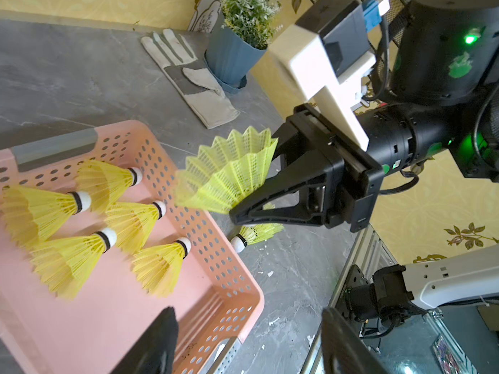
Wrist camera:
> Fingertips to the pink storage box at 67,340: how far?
0.266 m.
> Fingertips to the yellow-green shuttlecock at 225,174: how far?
0.080 m.
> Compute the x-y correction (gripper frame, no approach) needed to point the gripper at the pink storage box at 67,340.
Left: 0.187 m / down: 0.163 m.
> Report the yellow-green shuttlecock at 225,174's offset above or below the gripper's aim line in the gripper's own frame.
Up: 0.025 m.
